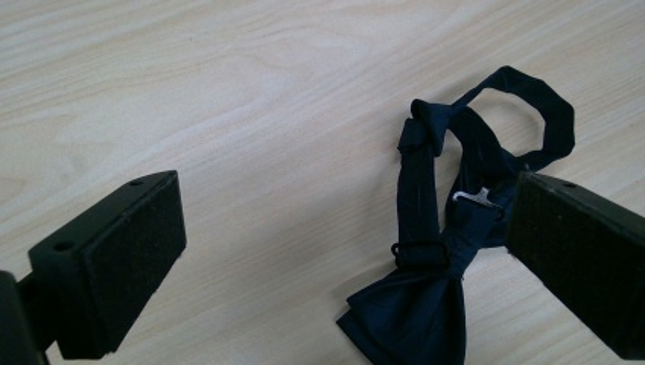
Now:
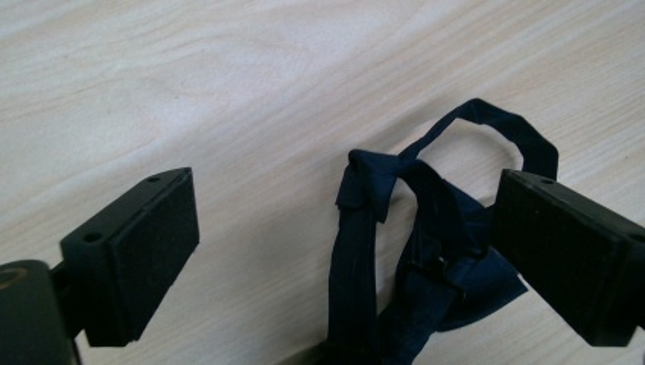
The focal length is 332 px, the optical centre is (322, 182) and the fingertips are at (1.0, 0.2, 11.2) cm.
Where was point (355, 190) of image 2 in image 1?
[416, 132]
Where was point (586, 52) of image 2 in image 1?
[591, 43]
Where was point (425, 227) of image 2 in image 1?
[470, 167]
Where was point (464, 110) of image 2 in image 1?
[496, 78]
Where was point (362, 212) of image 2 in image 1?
[422, 149]
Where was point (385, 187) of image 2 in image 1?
[442, 126]
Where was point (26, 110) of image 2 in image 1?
[159, 77]
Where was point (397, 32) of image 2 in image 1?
[440, 26]
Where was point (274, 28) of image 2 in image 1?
[345, 21]
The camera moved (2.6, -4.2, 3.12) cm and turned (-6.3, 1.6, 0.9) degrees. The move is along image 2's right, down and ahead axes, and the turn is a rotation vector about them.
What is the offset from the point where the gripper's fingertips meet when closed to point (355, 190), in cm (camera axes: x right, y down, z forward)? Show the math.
Same point in image 1: (416, 132)
Lens distortion: small
With the camera's turn undone = (416, 132) rotated by (6.3, -1.6, -0.9) degrees = (407, 93)
Parallax in y = 93 - 190 = -97 px
Pixels from centre = 93 - 182 = -89 px
Depth = (focal length * move down - pixels from centre * move ahead) / parallax = (332 * (-4.2) - (-89) * 3.12) / (-97) = (-1394.4 - (-277.68)) / (-97) = -1116.72 / (-97) = 11.5 cm
Right of the camera = (x - centre x) * depth / focal length = (355 - 322) * 11.5 / 332 = 1.1 cm
Down from the camera = (y - centre y) * depth / focal length = (190 - 182) * 11.5 / 332 = 0.3 cm
Offset = (right, down, depth) - fingertips = (1.1, 0.3, 11.5) - (1.0, 0.2, 11.2) = (0.1, 0.1, 0.3) cm
Is that point where the fingertips would close? yes
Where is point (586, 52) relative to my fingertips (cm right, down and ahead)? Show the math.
Same point in image 1: (591, 43)
Lens distortion: small
With the camera's turn undone = (591, 43) rotated by (6.3, -1.6, -0.9) degrees = (587, -3)
Parallax in y = -3 - 52 = -55 px
Pixels from centre = -3 - 182 = -185 px
Depth = (focal length * move down - pixels from centre * move ahead) / parallax = (332 * (-4.2) - (-185) * 3.12) / (-55) = (-1394.4 - (-577.2)) / (-55) = -817.2 / (-55) = 14.9 cm
Right of the camera ~ 12.0 cm
Down from the camera ~ -5.9 cm
Offset = (right, down, depth) - fingertips = (12.0, -5.9, 14.9) - (1.0, 0.2, 11.2) = (11.0, -6.1, 3.7) cm
Is that point where the fingertips would close? no
